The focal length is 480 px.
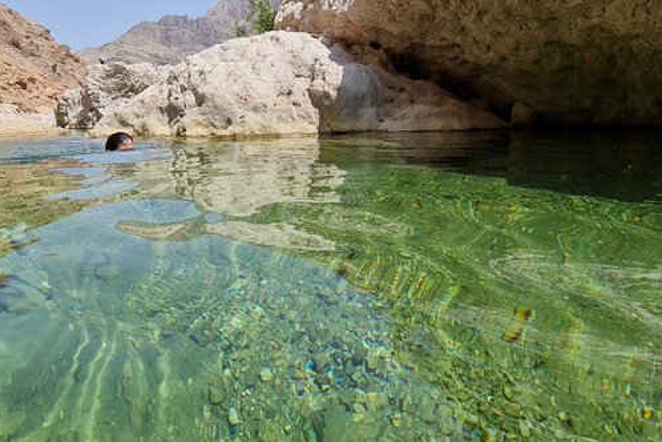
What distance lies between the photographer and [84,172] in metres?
4.76

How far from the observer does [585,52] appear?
234 inches

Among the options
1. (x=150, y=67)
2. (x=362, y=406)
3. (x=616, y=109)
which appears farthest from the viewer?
(x=150, y=67)

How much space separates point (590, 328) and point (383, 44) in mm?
8932

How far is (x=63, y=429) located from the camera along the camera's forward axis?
1.13m

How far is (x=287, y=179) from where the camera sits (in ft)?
13.4

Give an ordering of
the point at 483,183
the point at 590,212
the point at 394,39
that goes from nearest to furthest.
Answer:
1. the point at 590,212
2. the point at 483,183
3. the point at 394,39

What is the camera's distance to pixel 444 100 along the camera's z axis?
9213 mm

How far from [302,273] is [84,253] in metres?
0.99

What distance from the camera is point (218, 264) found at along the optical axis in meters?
2.04

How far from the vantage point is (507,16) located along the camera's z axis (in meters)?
5.89

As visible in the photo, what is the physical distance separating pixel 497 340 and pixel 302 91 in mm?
7903

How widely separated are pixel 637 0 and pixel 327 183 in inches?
140

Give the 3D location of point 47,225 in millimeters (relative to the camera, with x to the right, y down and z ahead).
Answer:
(-1513, 24, 2627)

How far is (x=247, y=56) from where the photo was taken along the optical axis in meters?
9.48

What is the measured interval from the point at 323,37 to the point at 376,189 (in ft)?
24.7

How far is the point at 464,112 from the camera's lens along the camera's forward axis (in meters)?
9.08

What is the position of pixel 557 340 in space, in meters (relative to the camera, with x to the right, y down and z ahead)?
(0.67, 0.35, 1.42)

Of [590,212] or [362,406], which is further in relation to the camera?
[590,212]

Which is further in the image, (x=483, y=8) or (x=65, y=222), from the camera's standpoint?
(x=483, y=8)

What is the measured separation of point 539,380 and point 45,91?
1717 inches

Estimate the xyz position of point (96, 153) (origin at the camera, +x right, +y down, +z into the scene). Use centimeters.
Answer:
(-318, -91, 664)

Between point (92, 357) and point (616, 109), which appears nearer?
point (92, 357)
